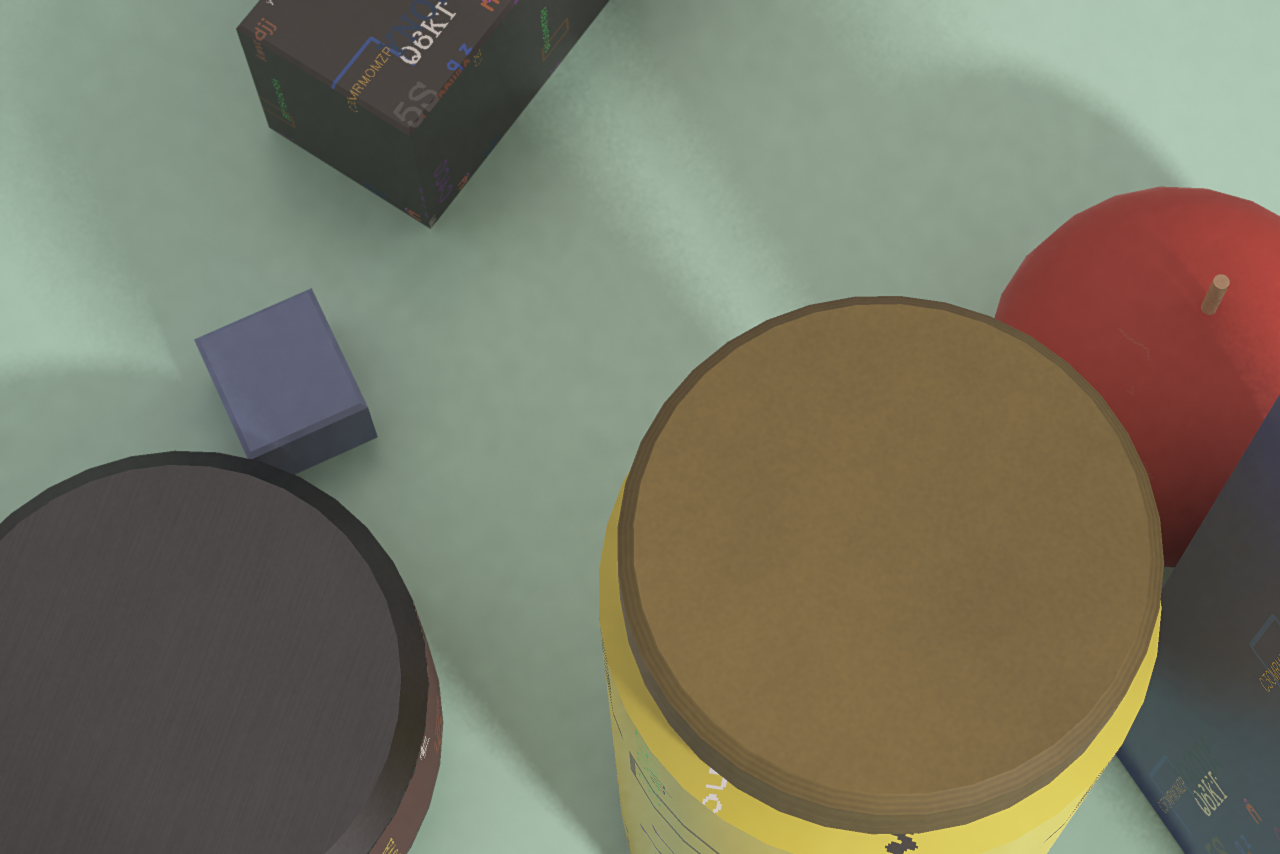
Input: At what distance from the camera does the block seen at (287, 385) appear? Measure in centimetres.
Output: 44.5
Input: What distance is the jar seen at (876, 591) from the camera at? Measure in centimetres.
Output: 29.8
Input: Distance of the spot at (210, 572) from the lens? Measure in centimetres.
Output: 41.4
Input: How far does the jar seen at (876, 591) sit from the spot at (659, 656)? Measure in centimetres.
Output: 2.7
Input: Ranking the spot at (1272, 202) and the spot at (659, 656) by distance from the camera, which comes out farther?
Output: spot at (1272, 202)
Input: depth check: the spot at (260, 462) beyond the spot at (743, 448)? Reply YES or NO.
Output: YES.
